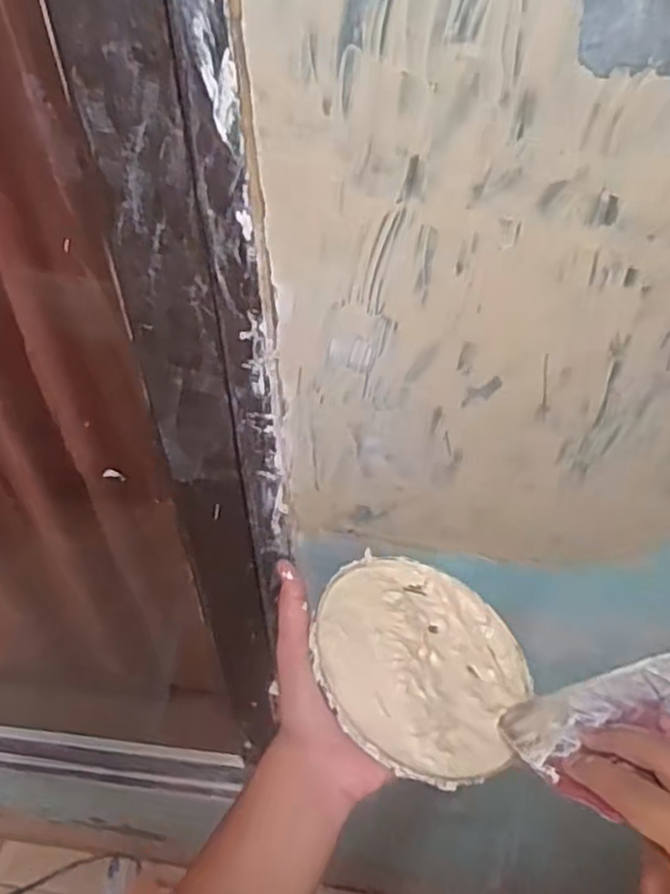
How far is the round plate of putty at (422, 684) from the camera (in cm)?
46.3
